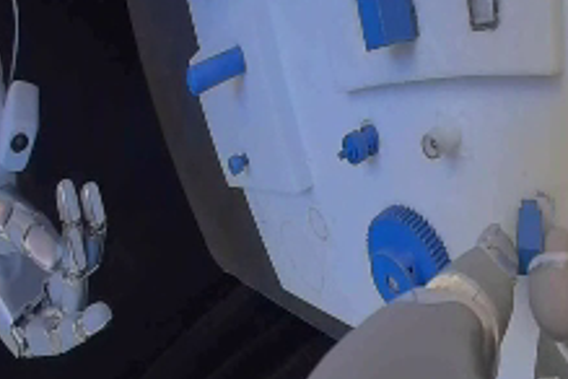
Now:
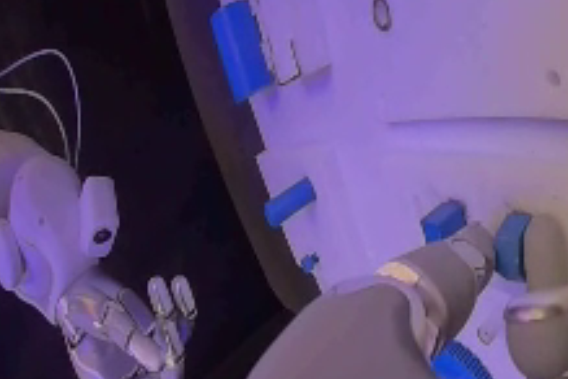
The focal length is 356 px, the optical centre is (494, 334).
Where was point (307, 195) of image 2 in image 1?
[236, 66]
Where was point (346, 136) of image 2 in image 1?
out of view
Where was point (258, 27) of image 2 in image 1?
out of view
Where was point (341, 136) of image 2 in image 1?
out of view
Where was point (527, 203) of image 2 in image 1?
out of view
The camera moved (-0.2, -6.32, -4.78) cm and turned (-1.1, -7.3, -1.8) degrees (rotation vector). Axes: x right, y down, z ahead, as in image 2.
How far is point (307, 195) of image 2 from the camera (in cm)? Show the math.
In image 1: (236, 66)
Lens distortion: too large to triangulate
Depth by eye ~ 22.2 cm
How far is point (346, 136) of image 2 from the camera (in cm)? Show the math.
In image 1: out of view, so can't triangulate
Depth by eye ~ 19.0 cm
